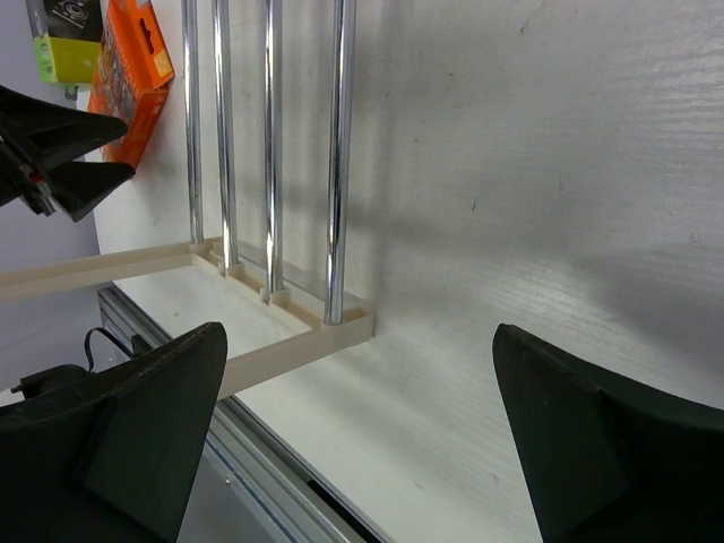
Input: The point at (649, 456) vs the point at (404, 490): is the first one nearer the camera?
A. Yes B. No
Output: A
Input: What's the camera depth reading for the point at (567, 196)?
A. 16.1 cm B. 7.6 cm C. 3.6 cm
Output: A
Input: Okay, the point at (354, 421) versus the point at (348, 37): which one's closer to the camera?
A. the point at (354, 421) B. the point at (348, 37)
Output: B
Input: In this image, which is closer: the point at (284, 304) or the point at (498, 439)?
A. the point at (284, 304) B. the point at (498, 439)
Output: B
